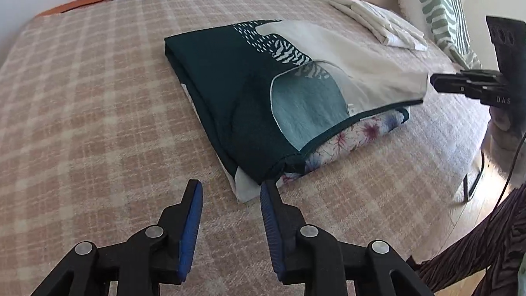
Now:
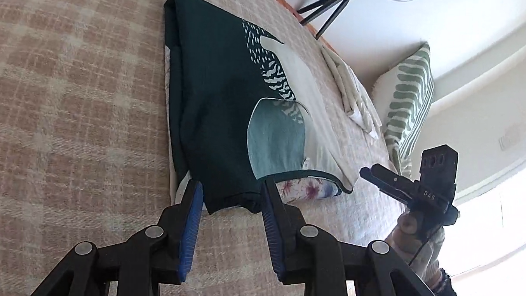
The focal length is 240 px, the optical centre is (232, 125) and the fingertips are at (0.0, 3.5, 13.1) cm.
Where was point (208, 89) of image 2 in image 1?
[229, 96]
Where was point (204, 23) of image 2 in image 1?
[200, 49]
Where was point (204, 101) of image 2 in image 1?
[232, 107]
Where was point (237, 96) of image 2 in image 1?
[256, 88]
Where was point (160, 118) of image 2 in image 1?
[202, 138]
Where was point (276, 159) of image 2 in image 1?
[318, 120]
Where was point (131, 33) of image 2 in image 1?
[151, 90]
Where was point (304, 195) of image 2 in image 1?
[364, 138]
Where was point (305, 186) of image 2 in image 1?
[360, 130]
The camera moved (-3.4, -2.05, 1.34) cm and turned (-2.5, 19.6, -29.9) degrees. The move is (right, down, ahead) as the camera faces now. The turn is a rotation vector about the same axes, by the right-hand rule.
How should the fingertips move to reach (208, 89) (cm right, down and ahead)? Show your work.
In image 1: (229, 96)
Lens distortion: small
Without the rotation = (229, 96) rotated by (2.5, -19.6, 29.9) degrees = (166, 64)
Disparity in x = 166 - 208 = -42 px
Pixels from centre = 166 - 232 = -66 px
Depth = (focal length × move right - pixels from centre × move ahead) / disparity = (240 × (-3.4) - (-66) × 1.34) / (-42) = (-816 - (-88.44)) / (-42) = -727.56 / (-42) = 17.3 cm
Right of the camera = (x - centre x) × depth / focal length = (208 - 232) × 17.3 / 240 = -1.7 cm
Down from the camera = (y - centre y) × depth / focal length = (89 - 125) × 17.3 / 240 = -2.6 cm
From the fingertips = (right, down, depth) - fingertips = (-1.7, -2.6, 17.3) - (0.0, 3.5, 13.1) = (-1.7, -6.1, 4.2) cm
Would the fingertips close on that exact spot? no
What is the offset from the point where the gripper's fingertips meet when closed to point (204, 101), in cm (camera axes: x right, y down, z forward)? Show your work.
In image 1: (232, 107)
Lens distortion: small
Without the rotation = (232, 107) rotated by (2.5, -19.6, 29.9) degrees = (163, 76)
Disparity in x = 163 - 204 = -41 px
Pixels from centre = 163 - 232 = -69 px
Depth = (focal length × move right - pixels from centre × move ahead) / disparity = (240 × (-3.4) - (-69) × 1.34) / (-41) = (-816 - (-92.46)) / (-41) = -723.54 / (-41) = 17.6 cm
Right of the camera = (x - centre x) × depth / focal length = (204 - 232) × 17.6 / 240 = -2.1 cm
Down from the camera = (y - centre y) × depth / focal length = (101 - 125) × 17.6 / 240 = -1.8 cm
From the fingertips = (right, down, depth) - fingertips = (-2.1, -1.8, 17.6) - (0.0, 3.5, 13.1) = (-2.1, -5.3, 4.5) cm
Would the fingertips close on that exact spot? no
